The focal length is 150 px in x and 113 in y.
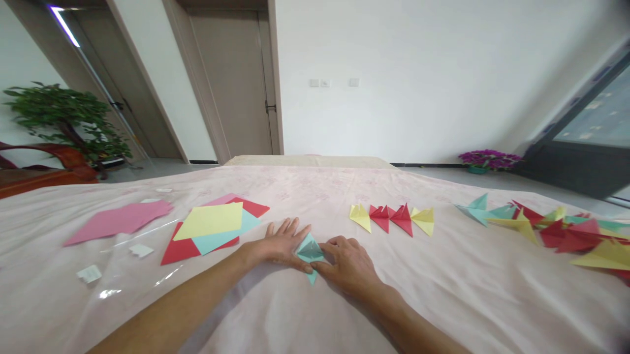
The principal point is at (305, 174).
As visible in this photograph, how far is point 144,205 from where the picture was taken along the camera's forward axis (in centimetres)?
49.8

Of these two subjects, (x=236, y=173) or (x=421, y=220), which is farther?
(x=236, y=173)

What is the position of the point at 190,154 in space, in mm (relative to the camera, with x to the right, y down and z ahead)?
(-1520, -353, 2040)

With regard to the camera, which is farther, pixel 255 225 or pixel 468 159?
pixel 468 159

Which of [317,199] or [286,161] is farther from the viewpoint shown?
[286,161]

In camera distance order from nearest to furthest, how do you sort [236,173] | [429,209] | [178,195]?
[429,209] < [178,195] < [236,173]

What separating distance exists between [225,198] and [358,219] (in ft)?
1.504

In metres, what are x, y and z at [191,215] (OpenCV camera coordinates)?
(-0.340, 0.163, 0.461)

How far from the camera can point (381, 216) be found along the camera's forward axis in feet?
1.463

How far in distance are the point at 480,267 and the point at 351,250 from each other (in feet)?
0.924

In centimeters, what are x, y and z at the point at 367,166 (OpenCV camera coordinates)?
(36.3, -6.3, 88.4)

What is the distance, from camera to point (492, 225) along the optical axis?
0.449 metres

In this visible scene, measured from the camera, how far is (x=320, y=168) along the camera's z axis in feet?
2.790

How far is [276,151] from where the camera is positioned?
7.458 ft

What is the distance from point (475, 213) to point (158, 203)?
101.8 centimetres

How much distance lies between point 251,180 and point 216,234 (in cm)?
34.7

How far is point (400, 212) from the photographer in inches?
17.50

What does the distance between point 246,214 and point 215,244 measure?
122mm

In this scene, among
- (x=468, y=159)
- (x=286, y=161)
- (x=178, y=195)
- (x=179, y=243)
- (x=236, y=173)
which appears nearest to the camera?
(x=179, y=243)

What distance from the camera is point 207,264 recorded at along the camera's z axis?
12.43 inches

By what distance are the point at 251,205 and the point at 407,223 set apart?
1.576ft

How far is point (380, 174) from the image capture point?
31.04 inches

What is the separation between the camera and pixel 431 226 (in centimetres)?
42.8
